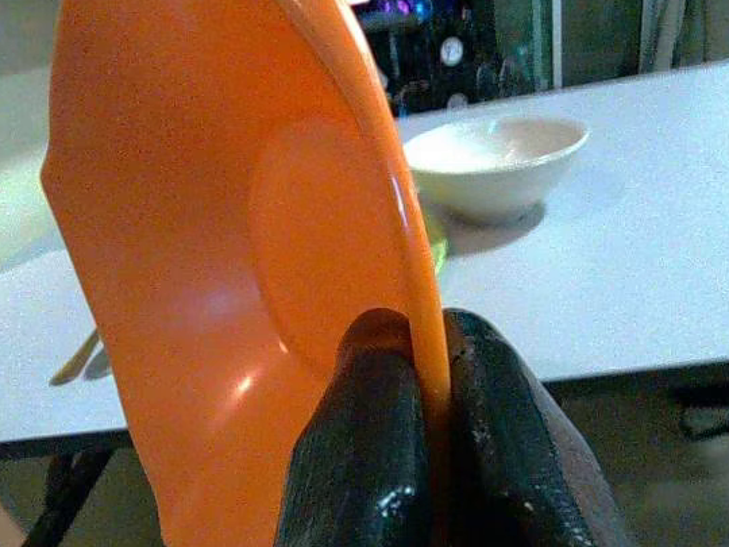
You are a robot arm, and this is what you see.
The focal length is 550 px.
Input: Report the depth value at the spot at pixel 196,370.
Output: 190 mm
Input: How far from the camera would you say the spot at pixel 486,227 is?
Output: 427 mm
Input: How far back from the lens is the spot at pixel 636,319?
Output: 291 mm
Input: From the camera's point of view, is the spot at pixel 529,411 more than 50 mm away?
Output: yep
